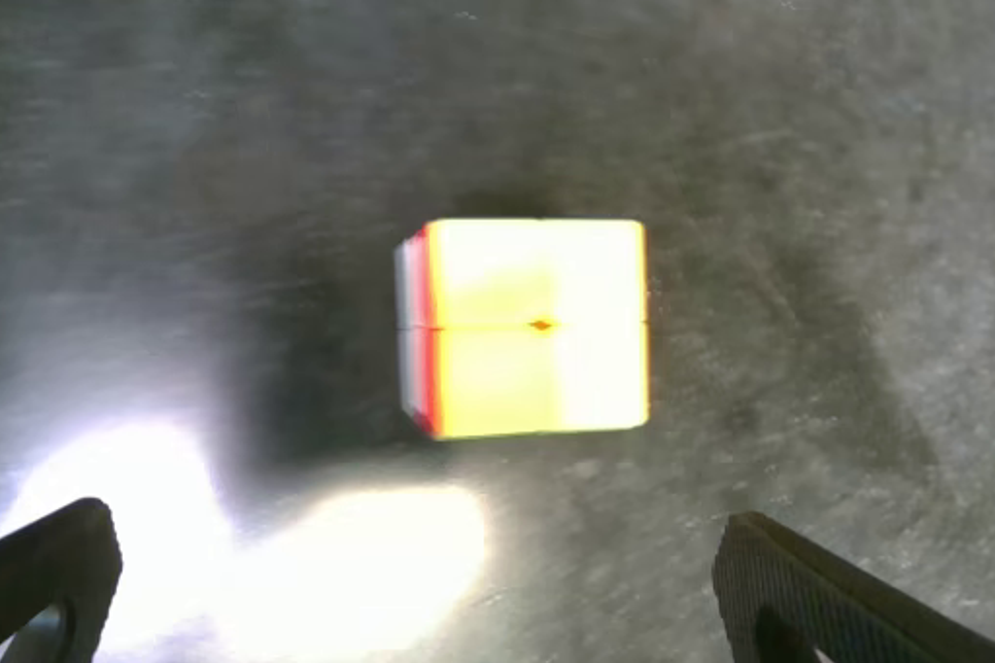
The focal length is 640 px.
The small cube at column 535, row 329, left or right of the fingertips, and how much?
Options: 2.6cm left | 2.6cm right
2.6cm right
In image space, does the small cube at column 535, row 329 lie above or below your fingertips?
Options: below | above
above
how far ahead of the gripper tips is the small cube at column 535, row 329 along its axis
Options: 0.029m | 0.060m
0.060m
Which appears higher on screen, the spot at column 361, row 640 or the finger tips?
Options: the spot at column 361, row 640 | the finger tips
the finger tips
